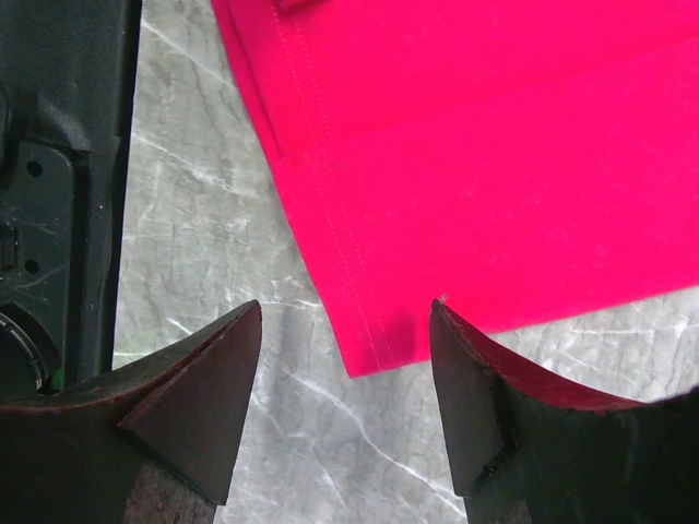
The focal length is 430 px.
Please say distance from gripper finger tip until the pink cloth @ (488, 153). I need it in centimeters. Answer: 8.3 cm.
